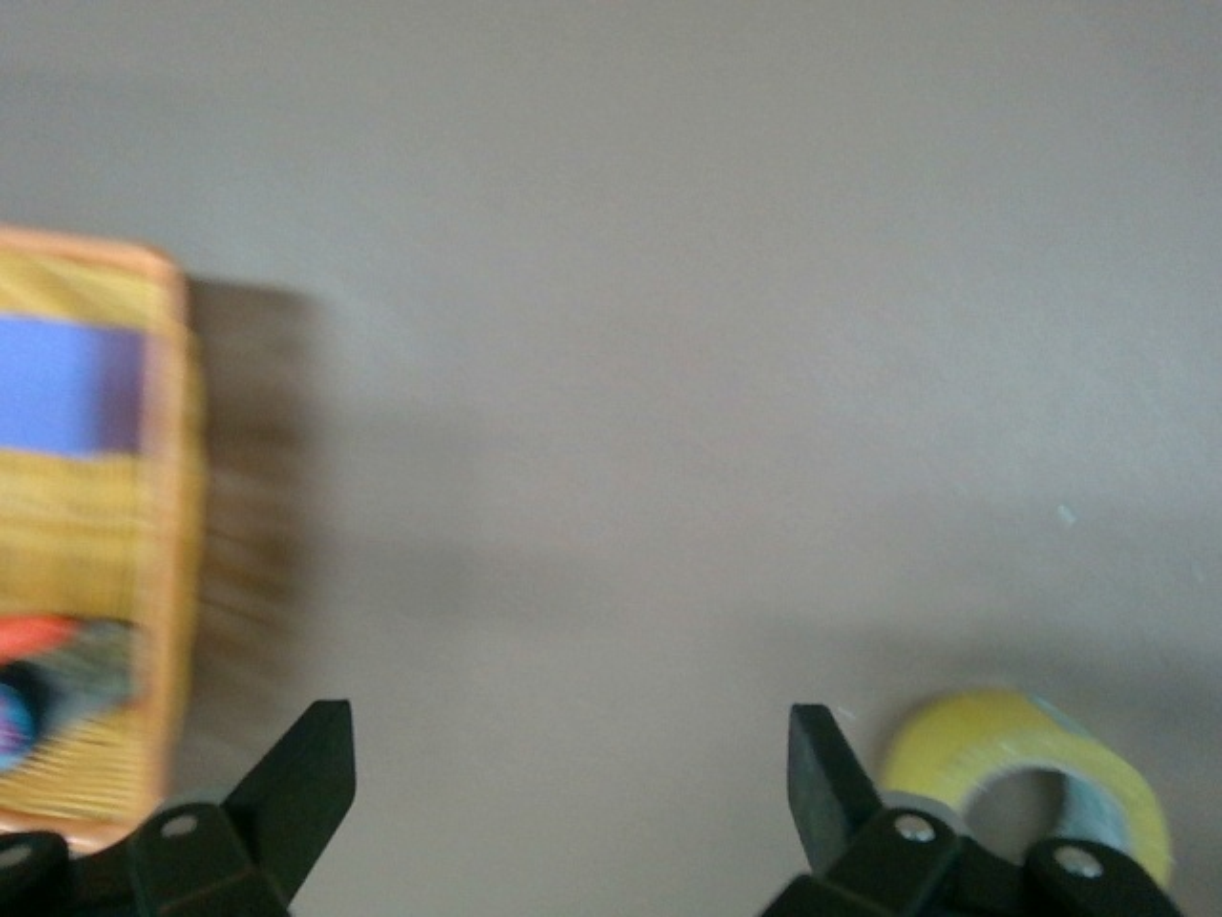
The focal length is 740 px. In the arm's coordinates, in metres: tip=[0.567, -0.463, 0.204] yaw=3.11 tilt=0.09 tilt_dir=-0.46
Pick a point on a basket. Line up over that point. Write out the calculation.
Basket: pixel (100, 524)
Where the gripper would land: (631, 567)
Gap right in the image: about -0.282 m
Gap up in the image: about 0.025 m
Image right, in the arm's axes = (cos(yaw), sin(yaw)) = (cos(3.11), sin(3.11)) = (-1.000, 0.032)
Image up, in the arm's axes = (-sin(yaw), cos(yaw)) = (-0.032, -1.000)
Move = gap right * image right + gap up * image up = -0.282 * (-1.000, 0.032) + 0.025 * (-0.032, -1.000) = (0.281, -0.034) m
Goal = tip + move = (0.567, -0.463) + (0.281, -0.034) = (0.848, -0.497) m
Length of the move = sqrt(0.281^2 + (-0.034)^2) = 0.283 m
Lined up before moving (within 0.02 m)? 0.283 >= 0.02, so no
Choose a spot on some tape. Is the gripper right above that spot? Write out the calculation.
Tape: pixel (969, 740)
Where the gripper would land: (631, 567)
Gap right in the image: about 0.153 m
Gap up in the image: about -0.072 m
Image right, in the arm's axes = (cos(yaw), sin(yaw)) = (cos(3.11), sin(3.11)) = (-1.000, 0.032)
Image up, in the arm's axes = (-sin(yaw), cos(yaw)) = (-0.032, -1.000)
Move = gap right * image right + gap up * image up = 0.153 * (-1.000, 0.032) + (-0.072) * (-0.032, -1.000) = (-0.151, 0.077) m
Goal = tip + move = (0.567, -0.463) + (-0.151, 0.077) = (0.416, -0.386) m
Length of the move = sqrt((-0.151)^2 + 0.077^2) = 0.169 m
Lined up (within 0.02 m)? 0.169 >= 0.02, so no
